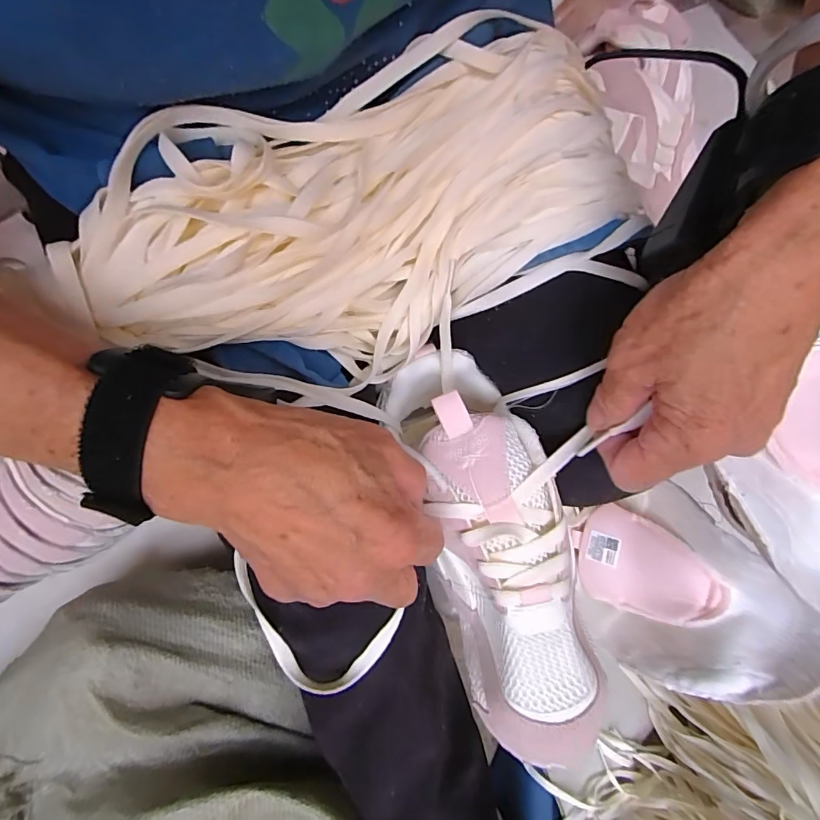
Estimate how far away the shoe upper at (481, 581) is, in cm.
26.5
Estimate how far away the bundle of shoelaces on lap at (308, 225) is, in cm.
25.7
